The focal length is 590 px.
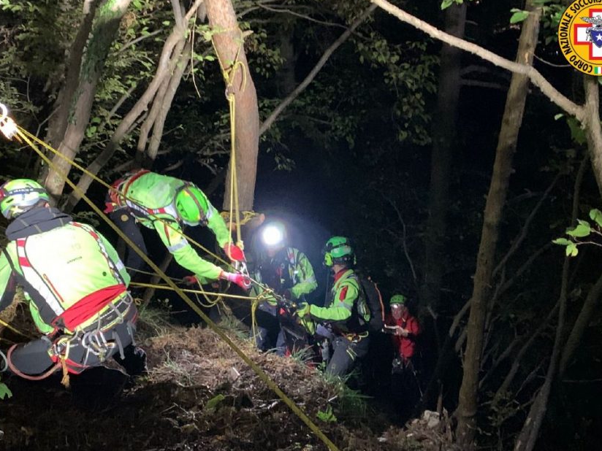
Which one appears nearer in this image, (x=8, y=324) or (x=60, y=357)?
(x=60, y=357)

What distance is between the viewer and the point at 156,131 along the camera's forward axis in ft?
24.2

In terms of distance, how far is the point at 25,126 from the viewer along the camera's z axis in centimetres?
872

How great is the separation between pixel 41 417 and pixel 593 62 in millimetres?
4156

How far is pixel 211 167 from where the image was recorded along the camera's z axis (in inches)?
490

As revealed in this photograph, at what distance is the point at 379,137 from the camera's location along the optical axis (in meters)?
13.1

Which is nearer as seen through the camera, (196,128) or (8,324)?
(8,324)

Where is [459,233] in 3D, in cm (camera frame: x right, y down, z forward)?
(326, 17, 1235)

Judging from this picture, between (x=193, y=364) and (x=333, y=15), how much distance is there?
674 centimetres

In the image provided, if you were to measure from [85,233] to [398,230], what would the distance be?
32.0 feet

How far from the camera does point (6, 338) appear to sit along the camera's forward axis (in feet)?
16.8

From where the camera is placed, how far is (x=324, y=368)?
7387 millimetres

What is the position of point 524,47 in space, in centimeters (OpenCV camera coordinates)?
(153, -123, 414)

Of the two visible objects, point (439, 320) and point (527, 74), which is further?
point (439, 320)

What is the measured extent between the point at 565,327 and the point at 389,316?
10.6 ft

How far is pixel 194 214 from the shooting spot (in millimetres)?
5622

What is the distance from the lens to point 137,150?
7.50 metres

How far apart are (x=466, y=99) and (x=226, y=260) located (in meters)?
9.19

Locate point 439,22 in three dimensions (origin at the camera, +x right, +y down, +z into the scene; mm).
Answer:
(2603, -3833, 11298)

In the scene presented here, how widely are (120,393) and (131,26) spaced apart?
4386mm

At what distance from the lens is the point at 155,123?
24.4ft

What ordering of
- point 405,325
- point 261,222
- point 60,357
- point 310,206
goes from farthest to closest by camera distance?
point 310,206
point 405,325
point 261,222
point 60,357

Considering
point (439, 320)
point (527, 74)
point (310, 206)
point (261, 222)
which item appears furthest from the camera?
point (310, 206)
